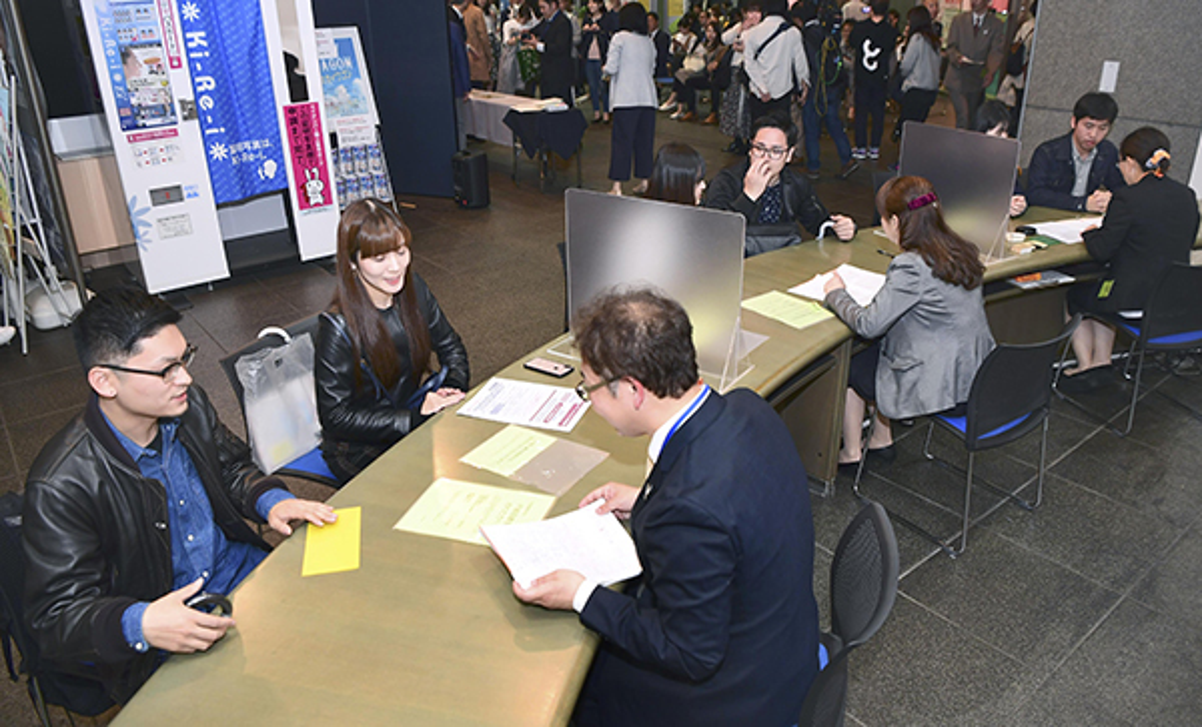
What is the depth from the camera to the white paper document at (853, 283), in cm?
341.9
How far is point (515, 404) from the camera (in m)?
2.506
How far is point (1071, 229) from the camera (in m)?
4.074
